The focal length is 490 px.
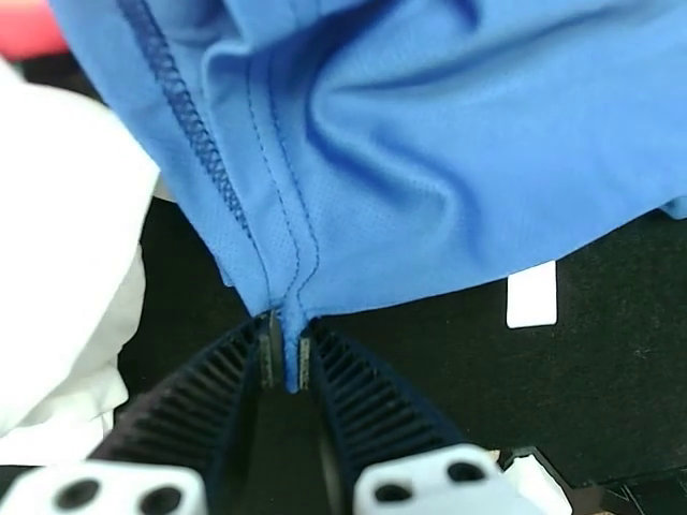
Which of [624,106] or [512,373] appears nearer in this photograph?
[624,106]

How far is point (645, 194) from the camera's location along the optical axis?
6.00 inches

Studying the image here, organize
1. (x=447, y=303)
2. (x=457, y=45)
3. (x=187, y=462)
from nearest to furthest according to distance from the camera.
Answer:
(x=187, y=462) → (x=457, y=45) → (x=447, y=303)

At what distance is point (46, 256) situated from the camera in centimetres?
11.1

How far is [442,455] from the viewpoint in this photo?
7.9cm

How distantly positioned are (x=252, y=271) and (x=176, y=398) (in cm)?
4.8

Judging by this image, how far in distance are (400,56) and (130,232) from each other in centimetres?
8.1

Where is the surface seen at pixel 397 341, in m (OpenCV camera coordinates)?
(0.025, 0.035, 0.185)

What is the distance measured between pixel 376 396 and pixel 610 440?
0.18 meters

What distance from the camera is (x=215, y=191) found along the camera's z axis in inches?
5.12

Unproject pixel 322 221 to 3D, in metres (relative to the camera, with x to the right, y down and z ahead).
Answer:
(-0.003, -0.008, 0.140)

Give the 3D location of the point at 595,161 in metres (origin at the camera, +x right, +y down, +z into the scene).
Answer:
(0.080, -0.027, 0.149)

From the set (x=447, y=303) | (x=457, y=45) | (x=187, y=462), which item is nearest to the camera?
(x=187, y=462)

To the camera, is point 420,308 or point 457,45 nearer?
point 457,45

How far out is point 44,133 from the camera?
108 millimetres

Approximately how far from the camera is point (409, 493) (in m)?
0.07

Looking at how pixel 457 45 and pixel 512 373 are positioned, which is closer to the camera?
pixel 457 45

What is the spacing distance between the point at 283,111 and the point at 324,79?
0.045 ft

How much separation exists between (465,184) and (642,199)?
0.192ft

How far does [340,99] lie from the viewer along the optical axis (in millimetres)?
131

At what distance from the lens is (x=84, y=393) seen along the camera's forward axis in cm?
15.3

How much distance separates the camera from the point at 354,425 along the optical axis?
0.09 metres

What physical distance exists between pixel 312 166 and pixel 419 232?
3.7 cm
